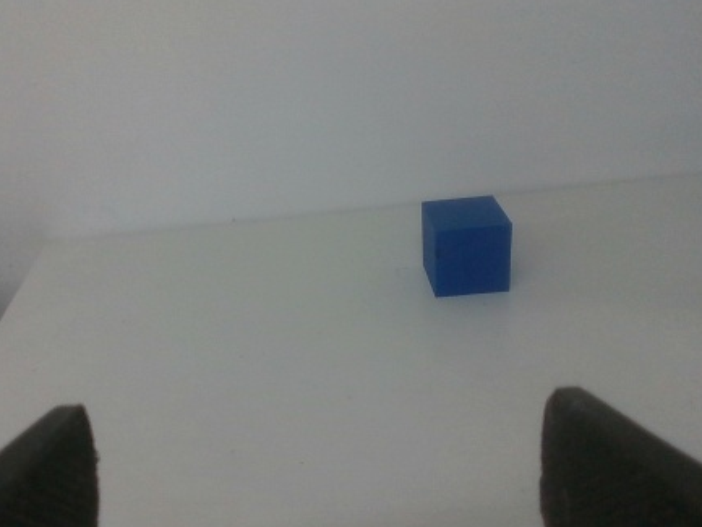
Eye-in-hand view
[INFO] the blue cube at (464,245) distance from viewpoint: 483 mm.
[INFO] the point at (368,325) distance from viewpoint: 475 mm.
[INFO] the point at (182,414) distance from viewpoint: 405 mm.
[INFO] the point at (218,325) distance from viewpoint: 487 mm.
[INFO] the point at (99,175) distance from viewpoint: 605 mm.
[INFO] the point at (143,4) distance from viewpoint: 548 mm.
